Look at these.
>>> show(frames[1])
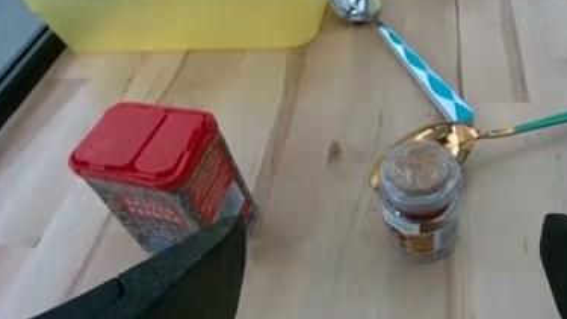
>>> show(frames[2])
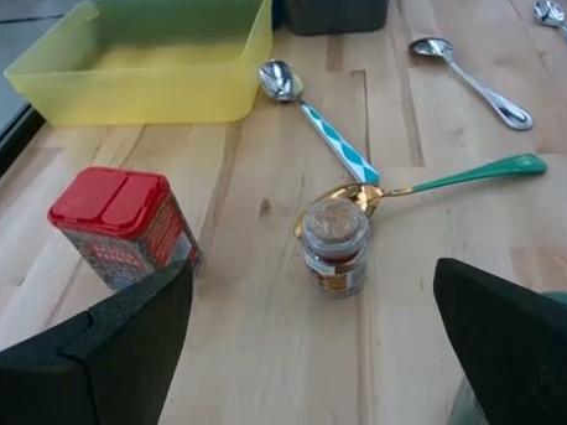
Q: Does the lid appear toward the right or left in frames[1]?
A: Left.
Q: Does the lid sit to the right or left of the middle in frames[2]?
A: Left.
